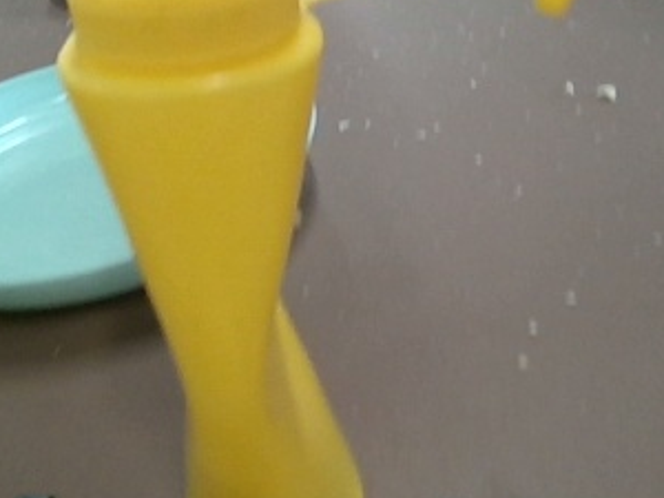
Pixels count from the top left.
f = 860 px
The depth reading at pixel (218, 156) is 13.7 cm.
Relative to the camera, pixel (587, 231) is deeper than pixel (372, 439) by 6.8 cm.
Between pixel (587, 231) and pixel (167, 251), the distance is 20.4 cm.
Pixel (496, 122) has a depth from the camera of 38.7 cm.
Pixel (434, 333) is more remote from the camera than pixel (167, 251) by 12.8 cm.
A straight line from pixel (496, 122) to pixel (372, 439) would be 19.1 cm long.
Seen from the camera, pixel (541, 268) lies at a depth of 29.8 cm.
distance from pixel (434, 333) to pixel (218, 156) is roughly 15.6 cm
